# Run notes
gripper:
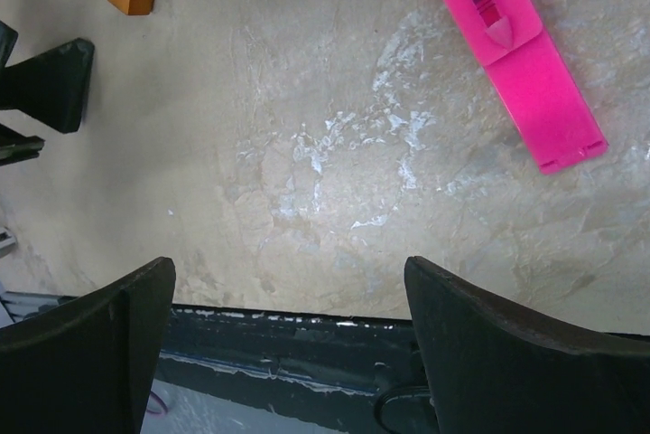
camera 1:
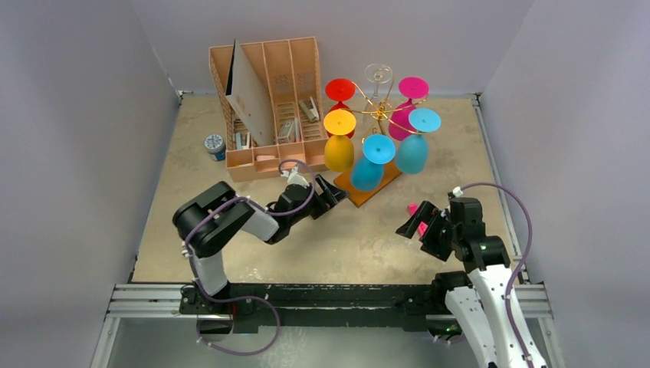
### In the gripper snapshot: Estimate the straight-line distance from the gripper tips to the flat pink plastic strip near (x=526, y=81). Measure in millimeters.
roughly 121 mm

